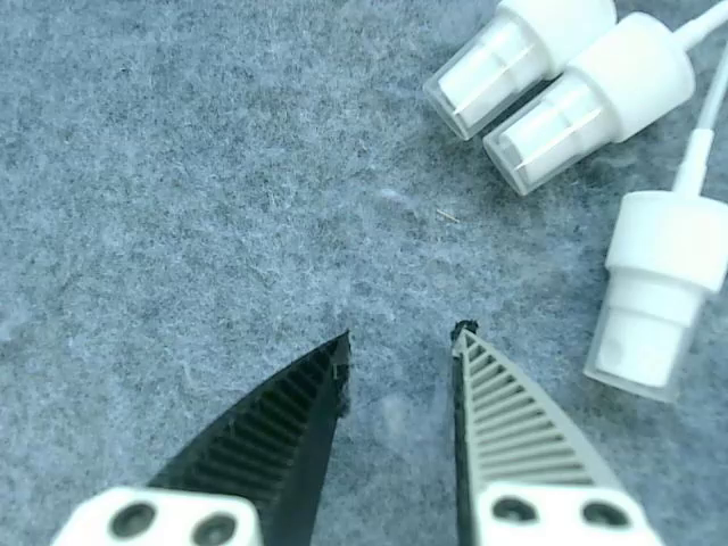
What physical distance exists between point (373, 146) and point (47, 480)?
13.5 centimetres

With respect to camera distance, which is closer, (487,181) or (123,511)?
(123,511)

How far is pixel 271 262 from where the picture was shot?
13.9 cm

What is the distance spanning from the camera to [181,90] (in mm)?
150

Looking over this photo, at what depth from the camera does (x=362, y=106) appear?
5.37 inches

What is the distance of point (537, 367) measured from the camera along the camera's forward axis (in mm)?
121

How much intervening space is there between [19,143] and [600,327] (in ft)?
0.573

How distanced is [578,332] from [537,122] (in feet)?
0.160

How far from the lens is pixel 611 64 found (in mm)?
103

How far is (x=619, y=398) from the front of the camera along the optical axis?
0.117 metres

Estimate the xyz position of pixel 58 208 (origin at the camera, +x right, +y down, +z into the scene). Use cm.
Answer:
(-9.2, -1.9, 15.7)

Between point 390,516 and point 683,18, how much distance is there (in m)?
0.138

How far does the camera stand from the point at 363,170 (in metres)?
0.135

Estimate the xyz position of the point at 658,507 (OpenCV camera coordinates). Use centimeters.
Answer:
(6.5, 5.2, 11.3)

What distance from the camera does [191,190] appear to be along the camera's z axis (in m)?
0.147

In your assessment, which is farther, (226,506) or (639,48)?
(639,48)

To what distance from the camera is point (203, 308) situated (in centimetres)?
14.3

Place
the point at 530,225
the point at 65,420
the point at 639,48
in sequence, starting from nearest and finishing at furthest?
1. the point at 639,48
2. the point at 530,225
3. the point at 65,420

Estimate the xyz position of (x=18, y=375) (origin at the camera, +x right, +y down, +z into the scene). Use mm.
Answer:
(-104, 31, 156)

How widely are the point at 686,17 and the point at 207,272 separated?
13.5cm

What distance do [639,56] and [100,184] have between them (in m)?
0.143

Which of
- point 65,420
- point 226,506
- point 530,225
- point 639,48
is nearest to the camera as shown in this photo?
point 226,506

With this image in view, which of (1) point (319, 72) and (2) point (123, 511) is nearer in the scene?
(2) point (123, 511)
